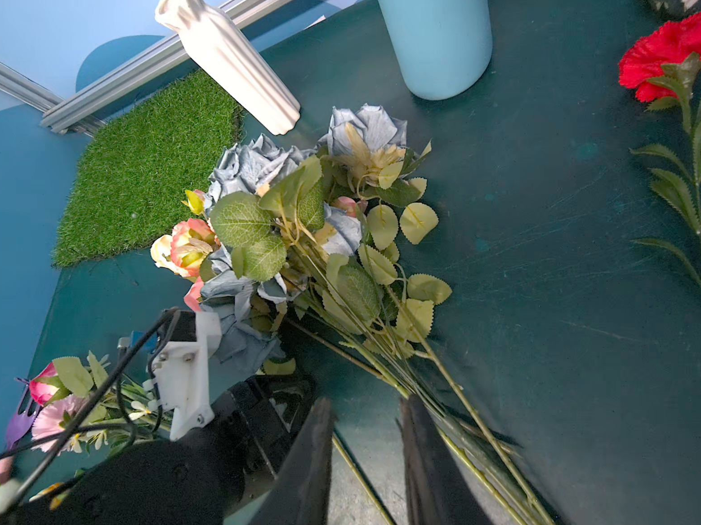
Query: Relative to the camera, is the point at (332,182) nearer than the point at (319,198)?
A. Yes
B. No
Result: B
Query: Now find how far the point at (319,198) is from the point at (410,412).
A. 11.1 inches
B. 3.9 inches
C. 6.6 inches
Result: C
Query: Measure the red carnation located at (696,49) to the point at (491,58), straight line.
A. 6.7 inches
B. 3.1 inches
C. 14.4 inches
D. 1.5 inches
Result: A
